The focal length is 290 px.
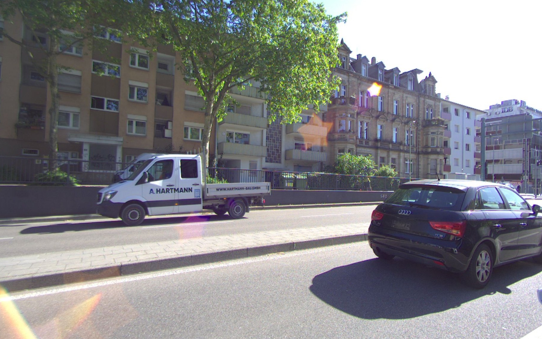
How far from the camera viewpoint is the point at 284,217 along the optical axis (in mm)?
10795

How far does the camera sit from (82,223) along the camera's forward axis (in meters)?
9.08

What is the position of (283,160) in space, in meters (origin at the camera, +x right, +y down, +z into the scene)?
(1.35, -0.99, 32.47)

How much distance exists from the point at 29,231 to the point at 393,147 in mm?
41305

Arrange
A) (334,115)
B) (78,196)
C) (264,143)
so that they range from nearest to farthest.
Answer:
(78,196)
(264,143)
(334,115)

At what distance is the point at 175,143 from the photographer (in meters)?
26.4

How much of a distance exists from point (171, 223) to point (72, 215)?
176 inches

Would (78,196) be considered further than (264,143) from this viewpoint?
No

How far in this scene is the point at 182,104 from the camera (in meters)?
26.8

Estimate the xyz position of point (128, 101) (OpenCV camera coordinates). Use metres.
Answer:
(-11.89, -5.44, 24.48)

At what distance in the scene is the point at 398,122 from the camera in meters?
42.8

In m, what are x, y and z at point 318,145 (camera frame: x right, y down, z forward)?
(5.70, -2.75, 35.03)

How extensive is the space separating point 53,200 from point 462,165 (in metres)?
58.4

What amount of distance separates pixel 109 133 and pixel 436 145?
4311 cm

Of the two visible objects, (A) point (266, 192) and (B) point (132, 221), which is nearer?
(B) point (132, 221)

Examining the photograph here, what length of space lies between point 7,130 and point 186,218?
18.9m

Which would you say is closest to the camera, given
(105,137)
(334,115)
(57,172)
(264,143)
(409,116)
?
(57,172)

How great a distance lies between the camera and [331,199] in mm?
18329

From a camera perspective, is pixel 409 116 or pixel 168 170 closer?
pixel 168 170

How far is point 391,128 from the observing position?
139 ft

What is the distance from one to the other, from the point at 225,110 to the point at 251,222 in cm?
1978

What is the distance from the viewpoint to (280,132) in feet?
105

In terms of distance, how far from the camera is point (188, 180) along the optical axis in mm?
10263
